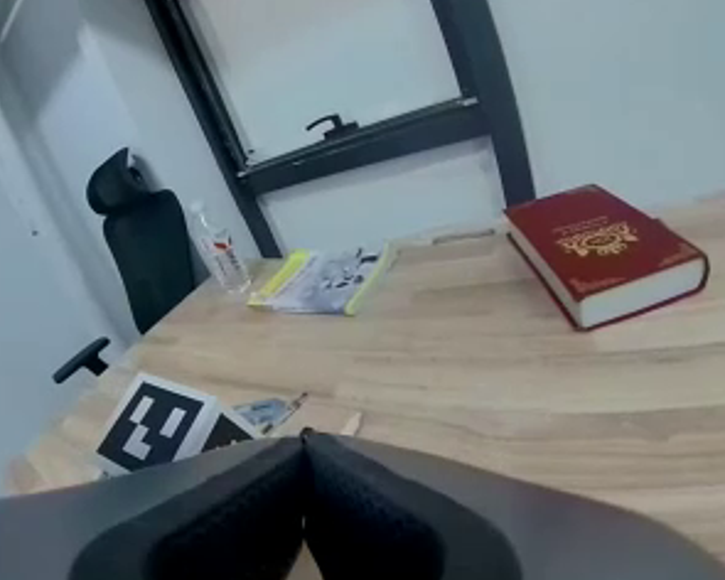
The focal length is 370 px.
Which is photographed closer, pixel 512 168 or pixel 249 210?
pixel 512 168

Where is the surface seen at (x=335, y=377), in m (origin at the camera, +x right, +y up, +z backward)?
(-0.034, -0.116, -0.487)

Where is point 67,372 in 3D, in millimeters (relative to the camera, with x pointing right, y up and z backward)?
(-1011, -313, -1047)

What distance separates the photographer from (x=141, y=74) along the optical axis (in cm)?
93.9

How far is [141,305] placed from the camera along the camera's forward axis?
47.57 inches

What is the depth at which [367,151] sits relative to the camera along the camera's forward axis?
104.5 cm

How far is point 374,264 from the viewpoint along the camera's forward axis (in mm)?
690

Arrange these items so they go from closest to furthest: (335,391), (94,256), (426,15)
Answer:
(335,391) → (426,15) → (94,256)

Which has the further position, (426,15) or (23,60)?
(23,60)

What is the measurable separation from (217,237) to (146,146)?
1.710 feet

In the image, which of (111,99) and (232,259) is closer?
(232,259)

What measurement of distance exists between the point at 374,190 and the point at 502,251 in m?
0.628

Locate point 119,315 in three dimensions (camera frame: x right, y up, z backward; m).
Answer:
(-1.102, -0.138, -1.480)

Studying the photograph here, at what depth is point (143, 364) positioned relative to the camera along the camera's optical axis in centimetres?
68.1

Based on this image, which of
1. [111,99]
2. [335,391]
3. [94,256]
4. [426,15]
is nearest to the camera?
[335,391]

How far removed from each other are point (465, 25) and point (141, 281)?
1251mm

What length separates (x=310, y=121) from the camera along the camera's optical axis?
1096mm

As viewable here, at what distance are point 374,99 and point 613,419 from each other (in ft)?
3.171

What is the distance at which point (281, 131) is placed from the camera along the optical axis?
1156mm

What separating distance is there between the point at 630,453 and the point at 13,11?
6.772ft

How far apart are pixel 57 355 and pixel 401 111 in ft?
6.012

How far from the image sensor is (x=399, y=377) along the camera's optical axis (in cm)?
45.0

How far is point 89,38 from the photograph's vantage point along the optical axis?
2.593 feet
